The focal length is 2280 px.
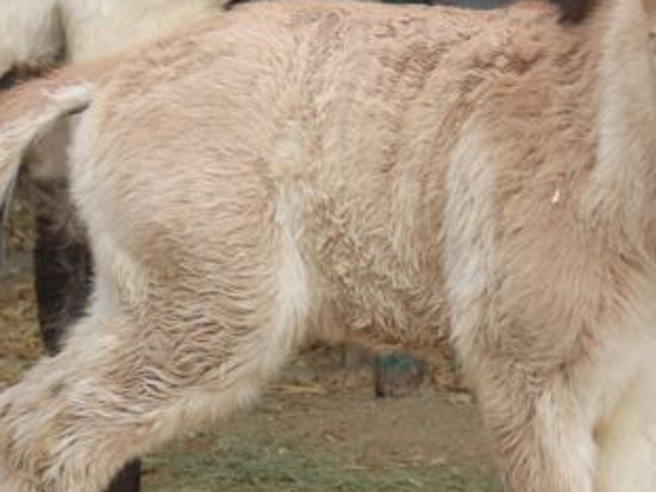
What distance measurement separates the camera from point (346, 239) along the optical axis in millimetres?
4039

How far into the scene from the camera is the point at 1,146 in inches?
164

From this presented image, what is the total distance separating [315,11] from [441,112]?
1.21 ft

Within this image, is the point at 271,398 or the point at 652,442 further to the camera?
the point at 271,398

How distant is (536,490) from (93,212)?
983mm

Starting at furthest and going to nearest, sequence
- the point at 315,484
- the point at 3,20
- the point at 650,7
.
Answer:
the point at 315,484 > the point at 3,20 > the point at 650,7

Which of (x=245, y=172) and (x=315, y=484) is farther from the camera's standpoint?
(x=315, y=484)

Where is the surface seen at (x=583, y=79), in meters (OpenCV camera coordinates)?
(0.44, -0.29, 3.95)

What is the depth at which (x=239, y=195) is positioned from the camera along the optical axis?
13.1 feet

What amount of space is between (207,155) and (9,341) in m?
4.06

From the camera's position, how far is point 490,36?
418cm

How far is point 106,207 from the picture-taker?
4.09 m

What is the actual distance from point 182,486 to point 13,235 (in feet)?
8.05

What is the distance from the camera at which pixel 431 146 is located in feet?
13.2

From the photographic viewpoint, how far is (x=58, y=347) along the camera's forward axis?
5.10 meters

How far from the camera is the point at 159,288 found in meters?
3.99

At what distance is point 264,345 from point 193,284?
0.56 feet

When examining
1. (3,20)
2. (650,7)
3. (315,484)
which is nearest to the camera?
(650,7)

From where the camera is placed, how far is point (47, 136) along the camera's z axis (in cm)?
513

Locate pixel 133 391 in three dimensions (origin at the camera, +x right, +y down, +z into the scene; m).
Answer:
(-0.34, 0.25, 3.98)

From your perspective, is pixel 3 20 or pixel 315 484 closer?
pixel 3 20

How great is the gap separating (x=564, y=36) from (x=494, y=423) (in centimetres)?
74

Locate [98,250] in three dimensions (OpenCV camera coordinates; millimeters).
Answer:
(-415, 8, 4120)
